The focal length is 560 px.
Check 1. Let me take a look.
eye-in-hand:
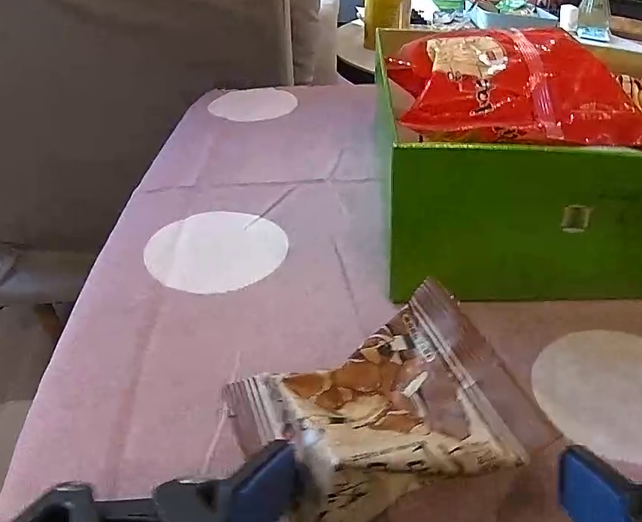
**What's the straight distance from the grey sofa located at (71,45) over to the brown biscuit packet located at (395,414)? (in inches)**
20.2 inches or so.

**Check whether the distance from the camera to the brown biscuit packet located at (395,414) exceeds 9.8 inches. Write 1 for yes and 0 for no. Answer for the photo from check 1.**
0

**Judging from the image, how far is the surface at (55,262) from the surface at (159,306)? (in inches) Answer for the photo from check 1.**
About 27.8 inches apart.

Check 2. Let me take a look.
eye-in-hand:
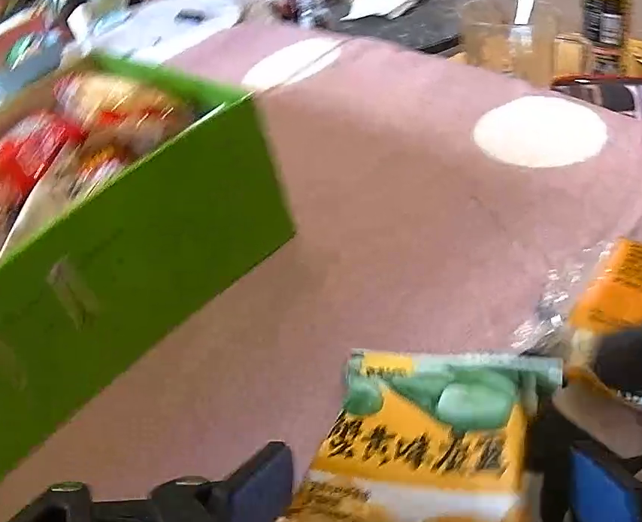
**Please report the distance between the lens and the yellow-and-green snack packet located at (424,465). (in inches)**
It's about 5.0 inches away.

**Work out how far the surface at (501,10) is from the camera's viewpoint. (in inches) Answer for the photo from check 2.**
It's about 18.1 inches away.

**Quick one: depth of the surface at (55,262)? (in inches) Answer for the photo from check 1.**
The camera is 32.9 inches from the surface at (55,262).

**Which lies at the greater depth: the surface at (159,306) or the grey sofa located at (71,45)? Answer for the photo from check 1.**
The grey sofa located at (71,45).

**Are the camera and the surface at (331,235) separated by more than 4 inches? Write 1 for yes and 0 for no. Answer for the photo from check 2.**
1

